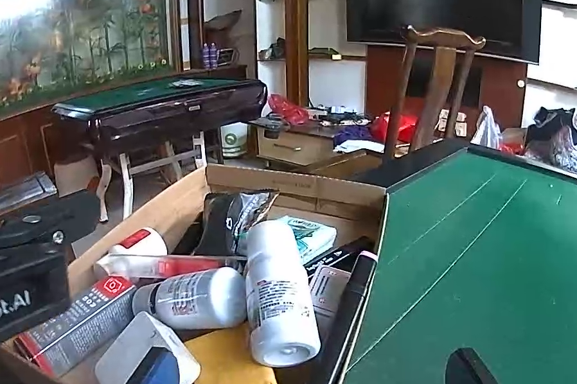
Along the camera's viewing axis, the cardboard box near (349, 207) is 0.393 m out.
For the white bottle near (285, 337), the width is 0.031 m.
The white bottle near (285, 337) appears at a camera distance of 0.175 m.
